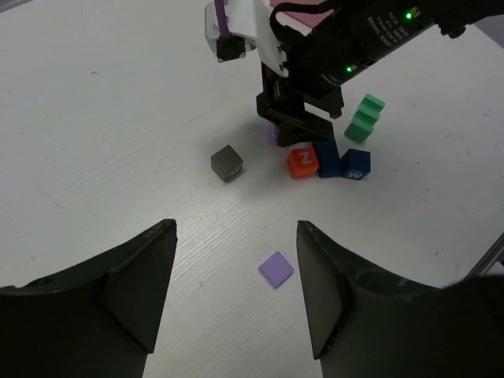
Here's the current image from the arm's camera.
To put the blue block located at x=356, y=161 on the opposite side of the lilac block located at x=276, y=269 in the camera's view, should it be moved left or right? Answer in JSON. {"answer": "left"}
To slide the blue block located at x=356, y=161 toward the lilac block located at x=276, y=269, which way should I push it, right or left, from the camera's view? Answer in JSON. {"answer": "left"}
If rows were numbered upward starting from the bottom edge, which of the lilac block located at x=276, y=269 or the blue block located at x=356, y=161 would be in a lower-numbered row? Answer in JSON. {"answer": "the lilac block"}
